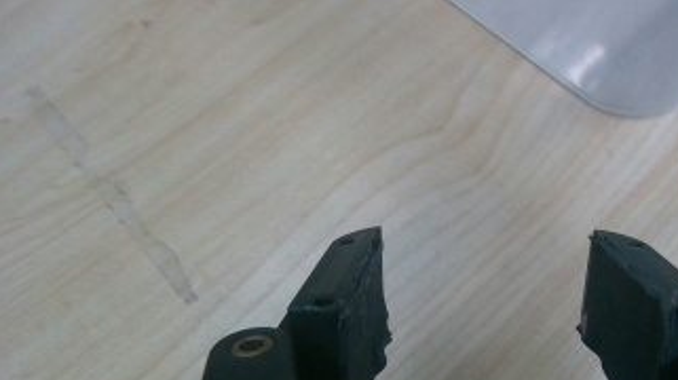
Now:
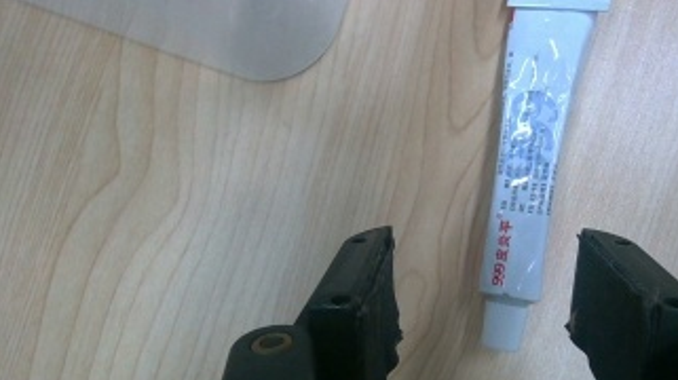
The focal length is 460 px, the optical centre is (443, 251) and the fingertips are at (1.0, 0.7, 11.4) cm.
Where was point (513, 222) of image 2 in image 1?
out of view
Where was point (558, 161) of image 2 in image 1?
out of view
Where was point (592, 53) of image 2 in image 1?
out of view
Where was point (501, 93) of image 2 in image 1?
out of view
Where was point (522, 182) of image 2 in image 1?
out of view
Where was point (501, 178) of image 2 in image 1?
out of view
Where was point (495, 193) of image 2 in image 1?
out of view
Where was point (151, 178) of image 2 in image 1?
[466, 145]
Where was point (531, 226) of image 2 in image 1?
out of view
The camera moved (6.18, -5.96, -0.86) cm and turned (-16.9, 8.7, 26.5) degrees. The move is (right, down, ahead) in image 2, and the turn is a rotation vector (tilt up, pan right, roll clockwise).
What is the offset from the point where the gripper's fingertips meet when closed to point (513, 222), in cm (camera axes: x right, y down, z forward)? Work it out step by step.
Same point in image 1: out of view, so can't triangulate
Depth ≈ 15.2 cm
Right of the camera = (x − centre x) × depth / focal length = (513 − 443) × 15.2 / 460 = 2.3 cm
Down from the camera = (y − centre y) × depth / focal length = (222 − 251) × 15.2 / 460 = -1.0 cm
Offset = (right, down, depth) − fingertips = (2.3, -1.0, 15.2) − (1.0, 0.7, 11.4) = (1.3, -1.7, 3.8) cm
Is that point where the fingertips would close? no
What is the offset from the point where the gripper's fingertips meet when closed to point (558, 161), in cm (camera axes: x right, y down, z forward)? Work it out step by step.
Same point in image 1: out of view, so can't triangulate
Depth ≈ 15.2 cm
Right of the camera = (x − centre x) × depth / focal length = (558 − 443) × 15.2 / 460 = 3.8 cm
Down from the camera = (y − centre y) × depth / focal length = (161 − 251) × 15.2 / 460 = -3.0 cm
Offset = (right, down, depth) − fingertips = (3.8, -3.0, 15.2) − (1.0, 0.7, 11.4) = (2.8, -3.7, 3.8) cm
Is that point where the fingertips would close? no
